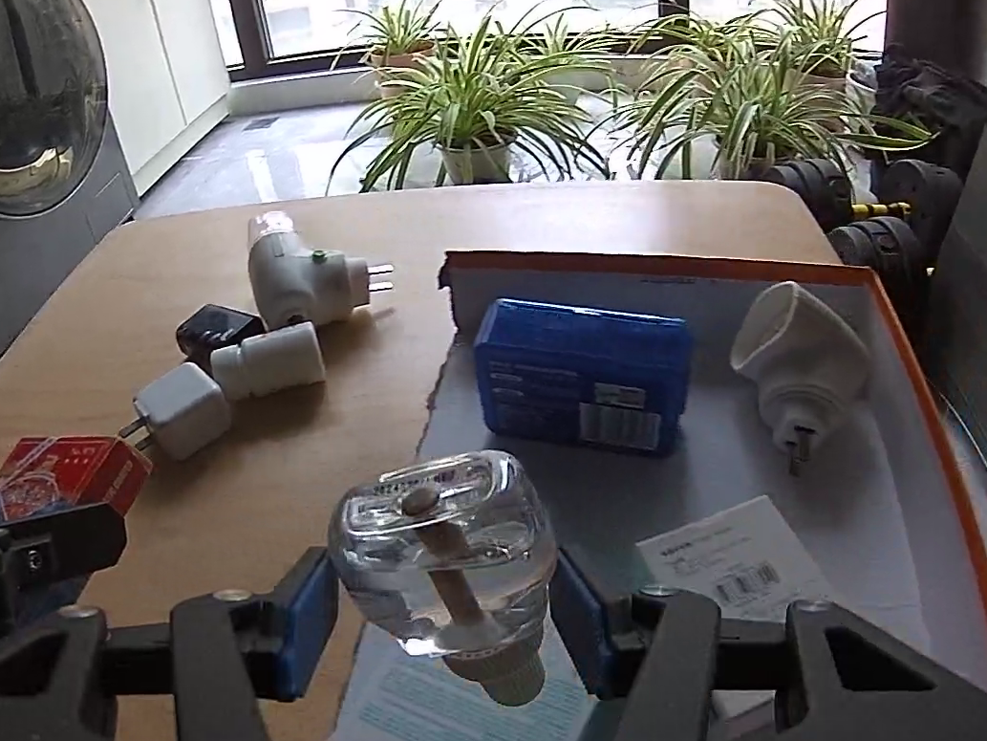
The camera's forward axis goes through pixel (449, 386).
Input: xyz of the white plug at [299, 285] relative to the camera, in m, axes x right, y forward, z up.
Output: (-0.074, 0.371, 0.057)
